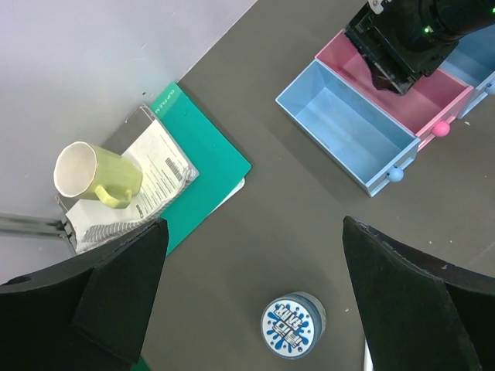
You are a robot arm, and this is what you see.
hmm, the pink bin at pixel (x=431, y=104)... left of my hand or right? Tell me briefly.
It's right for the pink bin.
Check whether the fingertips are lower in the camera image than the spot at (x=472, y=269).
No.
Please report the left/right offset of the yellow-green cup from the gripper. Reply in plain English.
22.0 centimeters to the left to line up with the yellow-green cup.
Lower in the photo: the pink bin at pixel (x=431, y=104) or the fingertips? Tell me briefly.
In the photo, the fingertips appear lower than the pink bin at pixel (x=431, y=104).
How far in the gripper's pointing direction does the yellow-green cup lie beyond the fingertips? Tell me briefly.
Around 19.6 centimeters to go.
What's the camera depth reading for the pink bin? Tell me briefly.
Roughly 38.7 centimeters from the viewpoint.
